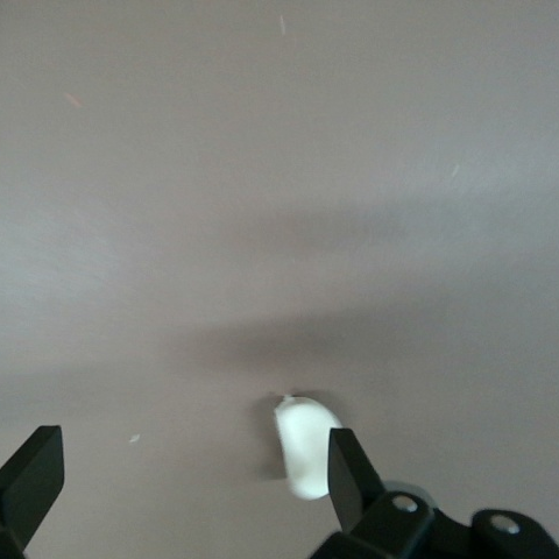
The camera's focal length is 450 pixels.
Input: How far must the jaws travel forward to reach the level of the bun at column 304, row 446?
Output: approx. 13.7 centimetres
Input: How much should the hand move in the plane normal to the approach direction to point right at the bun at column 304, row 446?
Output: 6.5 centimetres right, 6.0 centimetres down
